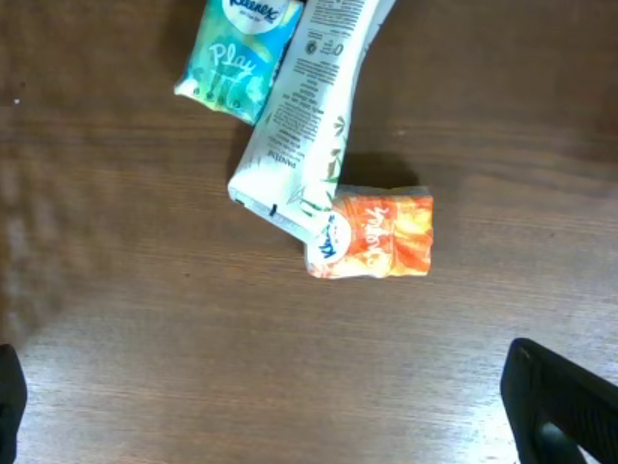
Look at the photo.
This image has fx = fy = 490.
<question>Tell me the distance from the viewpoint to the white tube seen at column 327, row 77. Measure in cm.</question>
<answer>25.5</answer>
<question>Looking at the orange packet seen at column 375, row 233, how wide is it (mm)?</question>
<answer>60</answer>
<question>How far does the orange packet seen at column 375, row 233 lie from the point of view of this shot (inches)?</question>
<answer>11.4</answer>
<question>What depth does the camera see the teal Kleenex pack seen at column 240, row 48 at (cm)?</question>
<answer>26.8</answer>
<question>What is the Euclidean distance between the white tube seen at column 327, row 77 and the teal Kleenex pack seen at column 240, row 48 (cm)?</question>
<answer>5.2</answer>
